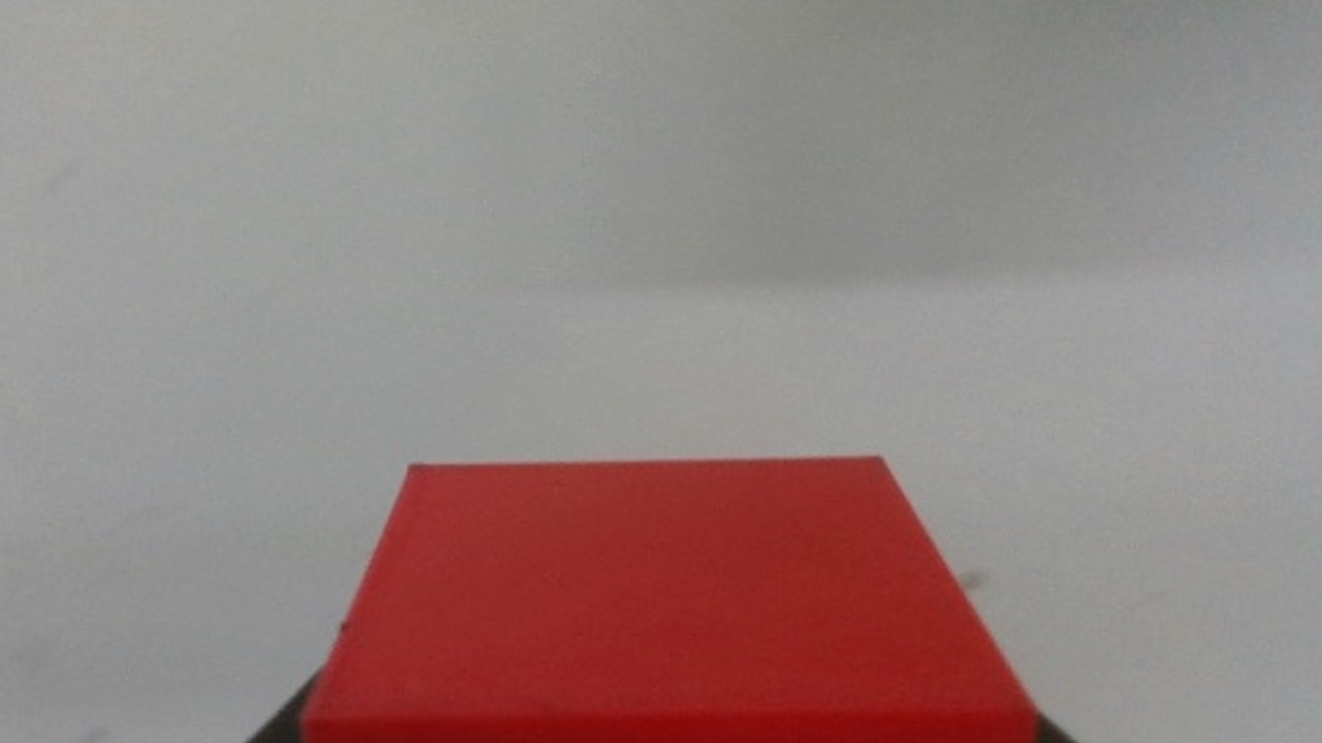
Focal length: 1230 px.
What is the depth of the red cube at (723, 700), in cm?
9.6
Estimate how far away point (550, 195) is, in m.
0.188
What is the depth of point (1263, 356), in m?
0.187
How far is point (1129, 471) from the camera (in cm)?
19.4
